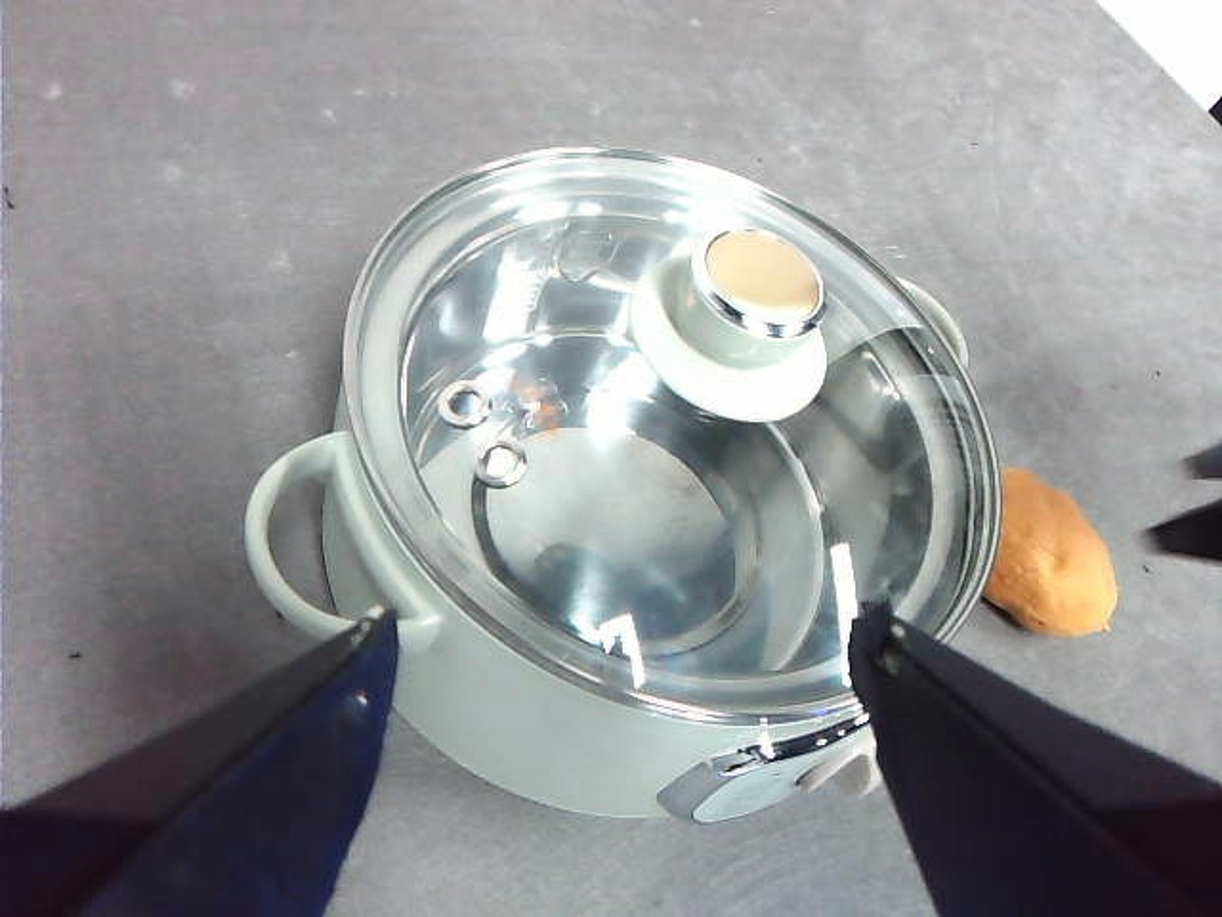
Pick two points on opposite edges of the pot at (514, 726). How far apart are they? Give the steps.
Actual span ≈ 27.0 cm
Opposite edges: (478, 776), (798, 207)
Span in the image = √((798 − 478)² + (776 − 207)²) = 653 px
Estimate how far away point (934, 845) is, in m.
0.11
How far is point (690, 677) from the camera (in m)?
0.25
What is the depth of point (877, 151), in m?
0.68
